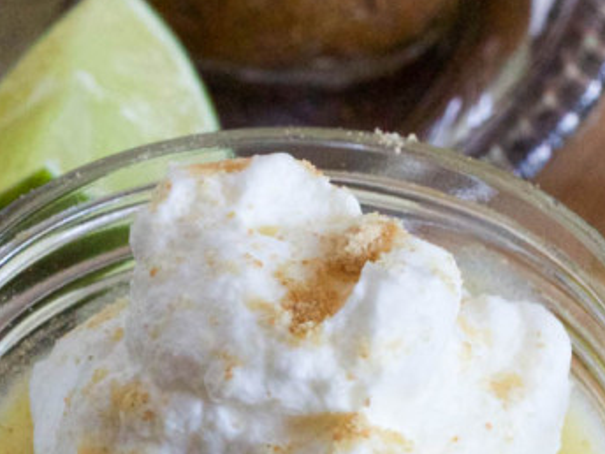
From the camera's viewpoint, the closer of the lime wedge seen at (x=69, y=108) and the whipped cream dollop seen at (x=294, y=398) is the whipped cream dollop.
